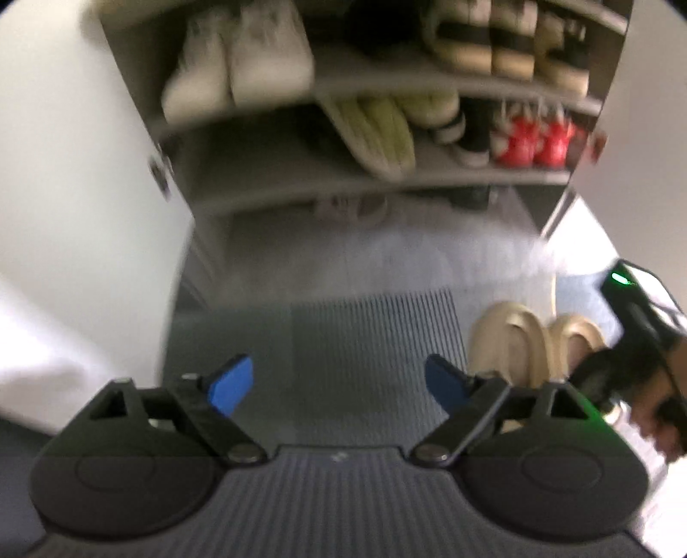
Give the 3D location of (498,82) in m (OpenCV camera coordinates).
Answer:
(0.230, -0.300, 0.355)

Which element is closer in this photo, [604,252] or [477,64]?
[477,64]

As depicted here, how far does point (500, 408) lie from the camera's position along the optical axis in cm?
8.0

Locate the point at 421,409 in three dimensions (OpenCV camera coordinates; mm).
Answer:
(130, 202, 484)

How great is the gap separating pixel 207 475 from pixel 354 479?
0.095ft

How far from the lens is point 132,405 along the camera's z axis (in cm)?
7.0

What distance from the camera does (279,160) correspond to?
0.55m

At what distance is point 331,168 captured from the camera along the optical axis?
20.55 inches

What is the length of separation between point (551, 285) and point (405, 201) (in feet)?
1.27

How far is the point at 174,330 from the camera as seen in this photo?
0.58 metres

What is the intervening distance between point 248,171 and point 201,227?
14.6 centimetres

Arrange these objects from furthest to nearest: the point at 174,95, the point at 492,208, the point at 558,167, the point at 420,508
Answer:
the point at 492,208 > the point at 558,167 > the point at 174,95 > the point at 420,508

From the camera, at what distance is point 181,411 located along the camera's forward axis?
0.08m

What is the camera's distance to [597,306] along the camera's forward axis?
21.21 inches

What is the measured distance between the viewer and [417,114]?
0.42 metres

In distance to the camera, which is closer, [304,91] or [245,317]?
[304,91]

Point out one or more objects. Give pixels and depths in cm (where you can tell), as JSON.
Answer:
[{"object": "white door", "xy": [86, 193]}, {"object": "grey slide", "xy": [352, 208], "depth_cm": 68.0}, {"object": "open shoe cabinet", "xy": [386, 180], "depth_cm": 49.7}]

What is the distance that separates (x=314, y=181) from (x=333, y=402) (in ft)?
1.21
